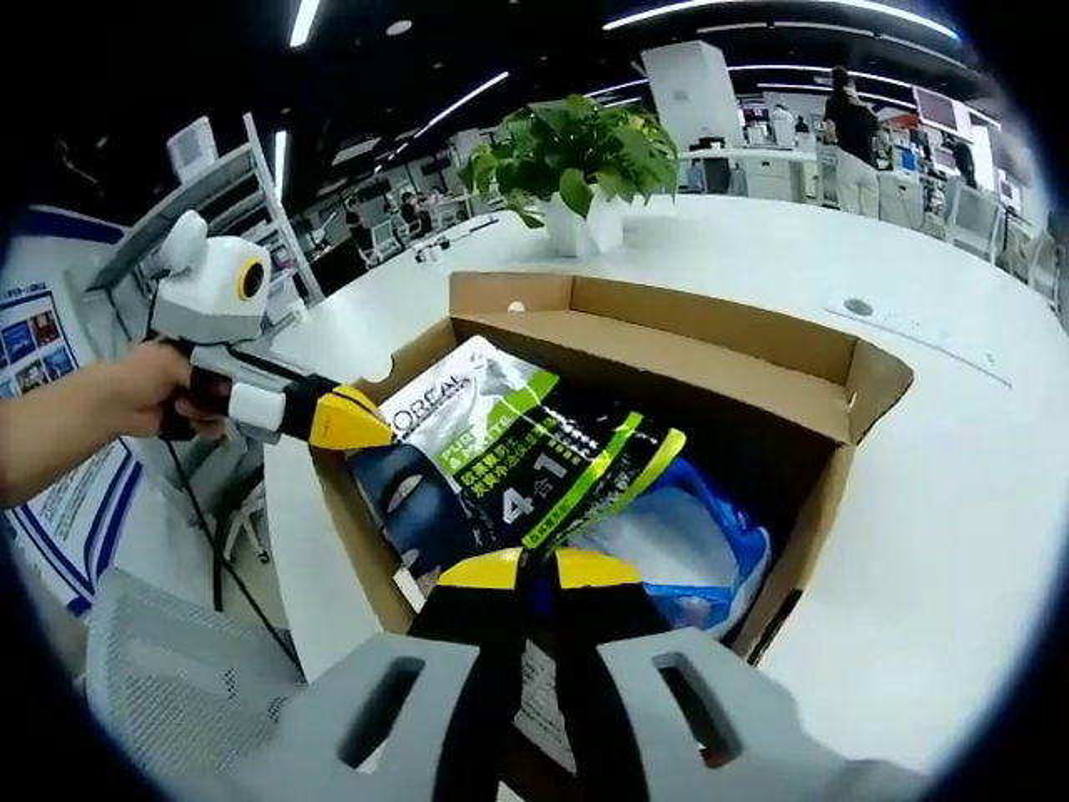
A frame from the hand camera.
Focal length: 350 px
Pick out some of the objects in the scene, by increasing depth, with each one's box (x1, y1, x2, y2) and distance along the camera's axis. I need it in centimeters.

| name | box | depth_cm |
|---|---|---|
| blue plastic bag | [570, 458, 770, 638] | 11.6 |
| brown cardboard box | [314, 274, 912, 662] | 11.9 |
| green potted plant | [461, 95, 678, 256] | 44.8 |
| white office chair | [361, 221, 403, 267] | 457.4 |
| white office chair | [391, 214, 421, 247] | 506.6 |
| white office chair | [426, 204, 453, 231] | 523.8 |

